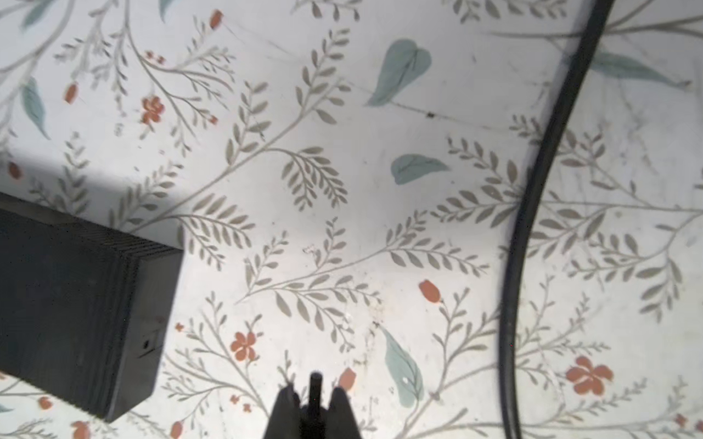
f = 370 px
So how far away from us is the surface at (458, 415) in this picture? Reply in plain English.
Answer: It's 15.9 centimetres away.
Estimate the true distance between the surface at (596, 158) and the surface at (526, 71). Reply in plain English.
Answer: Estimated: 4.2 centimetres.
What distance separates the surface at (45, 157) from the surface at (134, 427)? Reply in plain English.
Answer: That's roughly 13.5 centimetres.
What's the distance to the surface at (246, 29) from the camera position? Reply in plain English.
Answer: About 16.3 centimetres.
